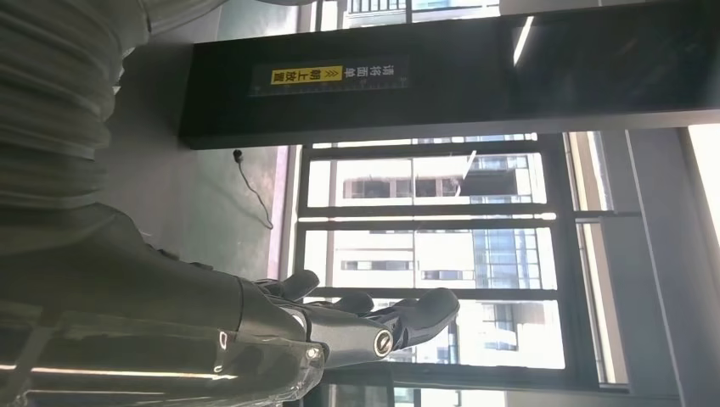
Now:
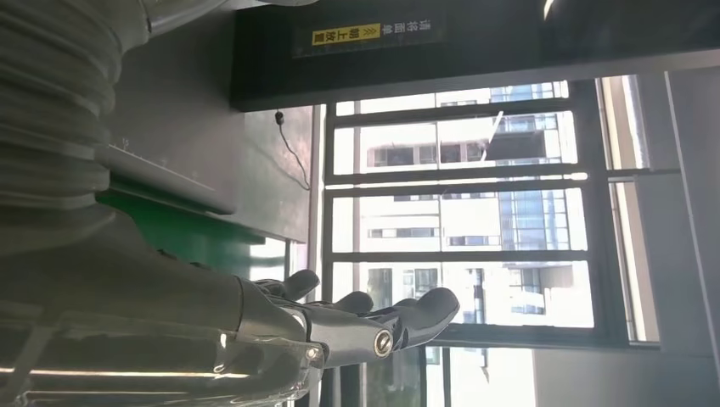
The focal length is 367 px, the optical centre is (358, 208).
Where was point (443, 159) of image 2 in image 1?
[418, 194]
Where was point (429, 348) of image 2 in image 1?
[399, 389]
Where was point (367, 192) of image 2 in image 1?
[341, 226]
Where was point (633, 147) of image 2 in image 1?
[598, 189]
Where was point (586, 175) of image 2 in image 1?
[554, 216]
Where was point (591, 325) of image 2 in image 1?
[562, 366]
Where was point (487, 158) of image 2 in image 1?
[462, 193]
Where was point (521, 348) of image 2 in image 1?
[494, 391]
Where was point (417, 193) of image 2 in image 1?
[392, 228]
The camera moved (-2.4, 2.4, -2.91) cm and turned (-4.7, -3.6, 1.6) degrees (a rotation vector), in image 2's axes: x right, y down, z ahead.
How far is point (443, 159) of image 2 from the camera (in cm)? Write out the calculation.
Same point in image 1: (418, 194)
Lens distortion: small
Corrected for the turn = (418, 194) rotated by (4.7, 3.6, -1.6) degrees = (442, 161)
Disparity in y = 161 − 159 = 2 px, too small to triangulate
Estimated depth ≈ 296.1 cm
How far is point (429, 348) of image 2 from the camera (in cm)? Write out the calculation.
Same point in image 1: (399, 389)
Lens distortion: small
Corrected for the turn = (399, 389) rotated by (4.7, 3.6, -1.6) degrees = (425, 353)
Disparity in y = 353 − 348 = 5 px, too small to triangulate
Estimated depth ≈ 263.9 cm
